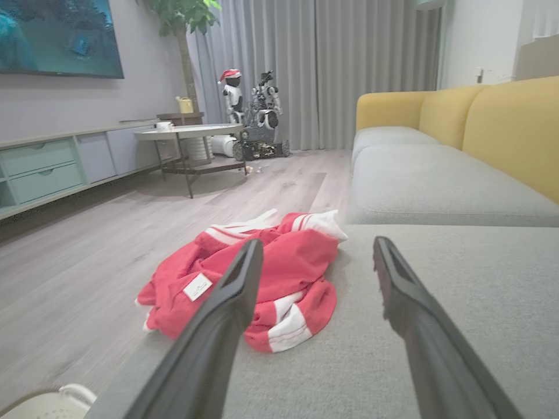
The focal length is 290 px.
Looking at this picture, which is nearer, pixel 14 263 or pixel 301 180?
pixel 14 263

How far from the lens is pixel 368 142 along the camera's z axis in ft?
6.08

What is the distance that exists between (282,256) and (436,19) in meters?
3.96

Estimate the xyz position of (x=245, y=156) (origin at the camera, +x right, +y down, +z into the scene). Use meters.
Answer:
(-0.387, -0.617, 3.424)

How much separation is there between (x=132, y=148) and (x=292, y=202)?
4.503 ft

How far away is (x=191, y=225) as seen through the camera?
1.65 m

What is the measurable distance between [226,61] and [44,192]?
9.234 feet

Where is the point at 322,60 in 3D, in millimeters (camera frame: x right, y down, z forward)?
(535, -1832, 3528)

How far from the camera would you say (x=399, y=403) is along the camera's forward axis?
0.726 ft

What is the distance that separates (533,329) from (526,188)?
72.3 cm

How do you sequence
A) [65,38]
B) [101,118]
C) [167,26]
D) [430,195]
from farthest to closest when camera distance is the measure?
[167,26]
[101,118]
[65,38]
[430,195]

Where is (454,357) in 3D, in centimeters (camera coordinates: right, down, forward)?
(3.7, 3.2, 5.5)

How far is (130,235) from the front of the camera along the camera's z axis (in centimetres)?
157.5

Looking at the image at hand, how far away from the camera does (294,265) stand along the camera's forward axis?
12.85 inches

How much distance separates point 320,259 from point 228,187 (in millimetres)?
2034

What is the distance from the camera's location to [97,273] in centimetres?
123.2

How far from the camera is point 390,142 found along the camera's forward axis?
1708mm

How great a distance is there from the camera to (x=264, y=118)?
3.52 metres

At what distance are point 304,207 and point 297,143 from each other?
2334mm

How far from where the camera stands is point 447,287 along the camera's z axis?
332 millimetres

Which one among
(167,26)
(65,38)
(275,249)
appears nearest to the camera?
(275,249)

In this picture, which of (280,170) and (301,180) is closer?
(301,180)

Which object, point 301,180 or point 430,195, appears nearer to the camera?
point 430,195
